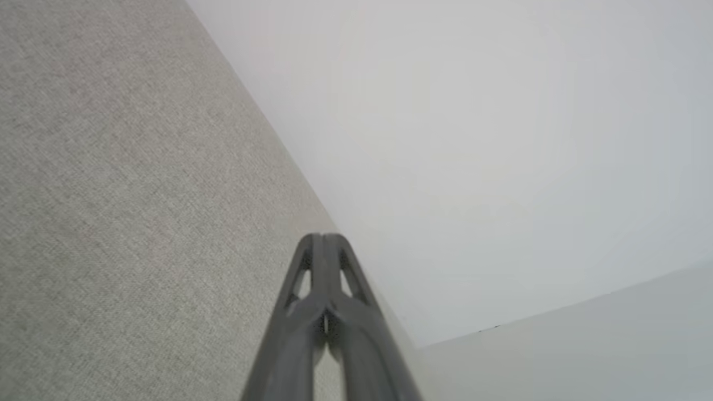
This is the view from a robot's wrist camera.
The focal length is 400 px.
The distance between the lens and the spot at pixel x=74, y=98 is twenty centimetres.
The spot at pixel x=167, y=133 lies at roughly twenty-five centimetres from the camera.
The direct distance between the spot at pixel x=69, y=367 and the spot at pixel x=152, y=216 works out to nine centimetres.
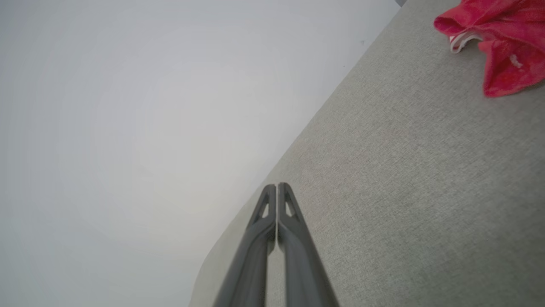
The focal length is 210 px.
The distance between the lens and the spot at pixel x=332, y=226 is twenty-three centimetres.
The spot at pixel x=483, y=154 lies at roughly fourteen centimetres from the camera.
The direct distance between the spot at pixel x=483, y=154 and the spot at pixel x=390, y=111 works out to ten centimetres.
